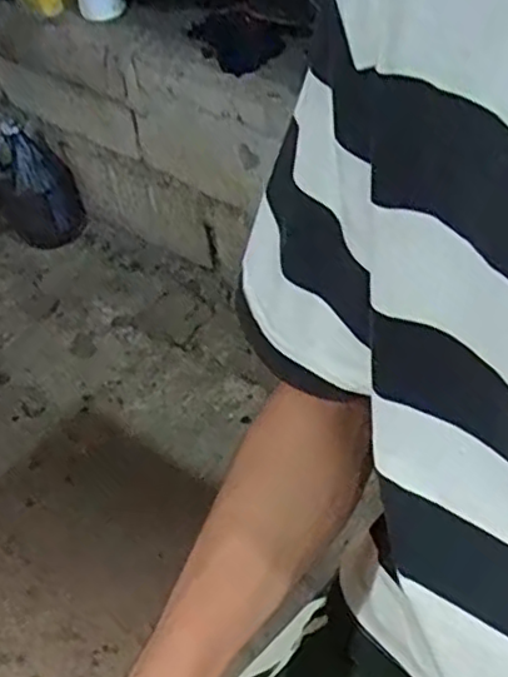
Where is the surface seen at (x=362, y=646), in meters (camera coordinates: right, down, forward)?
(0.066, 0.189, 0.452)

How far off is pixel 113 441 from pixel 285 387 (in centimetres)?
109.4

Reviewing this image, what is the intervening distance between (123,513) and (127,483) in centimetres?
6.4

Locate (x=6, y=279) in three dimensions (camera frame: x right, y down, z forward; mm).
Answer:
(-569, -130, 1840)

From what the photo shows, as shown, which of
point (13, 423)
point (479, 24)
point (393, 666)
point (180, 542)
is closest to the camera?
point (479, 24)

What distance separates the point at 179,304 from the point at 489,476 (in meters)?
1.48

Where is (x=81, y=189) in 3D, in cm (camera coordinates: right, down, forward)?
(-41.6, -35.5, 195.3)

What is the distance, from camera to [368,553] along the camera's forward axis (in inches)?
19.59

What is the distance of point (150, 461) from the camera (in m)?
1.45

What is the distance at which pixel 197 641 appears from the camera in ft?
1.10

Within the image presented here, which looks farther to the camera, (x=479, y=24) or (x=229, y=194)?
(x=229, y=194)

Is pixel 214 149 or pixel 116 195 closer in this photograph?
pixel 214 149

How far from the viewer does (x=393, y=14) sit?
262mm

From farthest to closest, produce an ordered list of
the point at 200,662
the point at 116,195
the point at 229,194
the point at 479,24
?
the point at 116,195, the point at 229,194, the point at 200,662, the point at 479,24

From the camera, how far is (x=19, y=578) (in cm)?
126.8

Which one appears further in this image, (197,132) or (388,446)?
(197,132)

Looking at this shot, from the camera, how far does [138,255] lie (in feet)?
6.18

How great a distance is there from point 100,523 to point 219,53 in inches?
35.07

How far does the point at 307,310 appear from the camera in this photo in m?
0.39

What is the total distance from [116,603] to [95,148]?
1056 mm

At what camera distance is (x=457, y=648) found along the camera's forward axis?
0.37 metres

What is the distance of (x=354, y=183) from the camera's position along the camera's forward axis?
0.32 meters

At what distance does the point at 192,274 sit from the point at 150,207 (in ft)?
0.62
